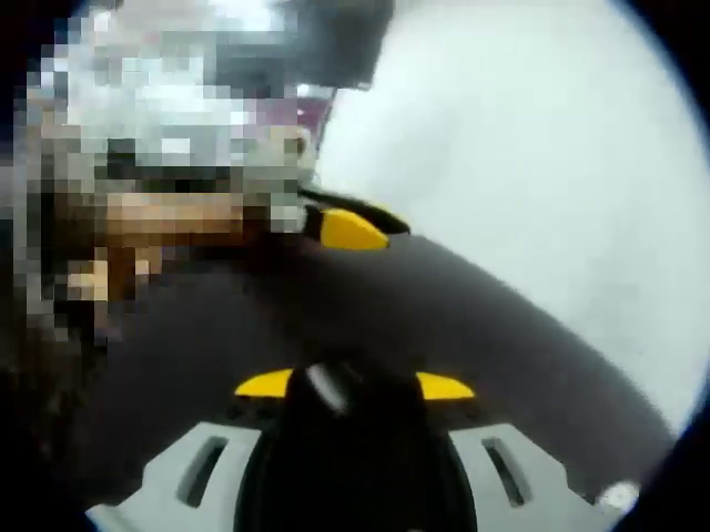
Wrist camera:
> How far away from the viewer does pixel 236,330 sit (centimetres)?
14.8 centimetres.
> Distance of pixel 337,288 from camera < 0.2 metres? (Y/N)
N.
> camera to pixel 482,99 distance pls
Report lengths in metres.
0.530 metres.
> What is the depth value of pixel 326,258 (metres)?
0.331 metres.
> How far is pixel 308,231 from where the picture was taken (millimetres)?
186 millimetres.
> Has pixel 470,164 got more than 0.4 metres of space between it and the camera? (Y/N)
Y.
